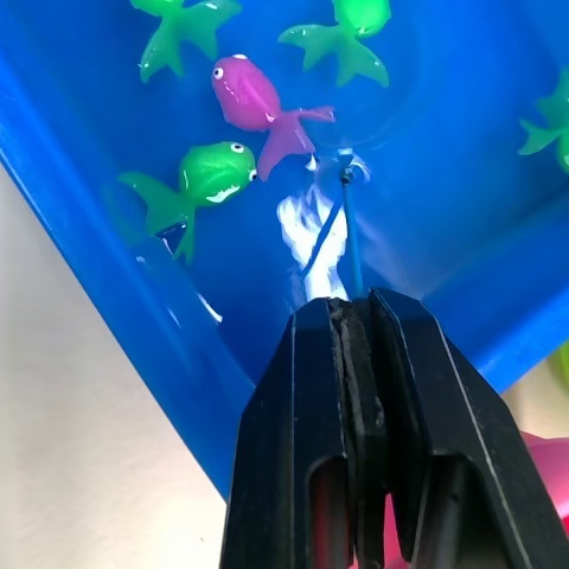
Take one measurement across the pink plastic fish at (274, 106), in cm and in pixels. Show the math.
Real span: about 3.4 cm
Endpoints: (244, 56), (303, 153)
Apparent span = sqrt((303 - 244)^2 + (153 - 56)^2) = 114 px
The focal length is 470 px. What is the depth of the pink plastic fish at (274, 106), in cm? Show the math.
Distance from the camera = focal length * real span / apparent span = 470 * 3.4 / 114 = 14.0 cm
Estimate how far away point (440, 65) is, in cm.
16.8
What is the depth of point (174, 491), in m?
0.154
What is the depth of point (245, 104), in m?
0.138
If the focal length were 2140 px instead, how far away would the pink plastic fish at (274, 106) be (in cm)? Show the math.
Distance from the camera = focal length * real span / apparent span = 2140 * 3.4 / 114 = 63.8 cm
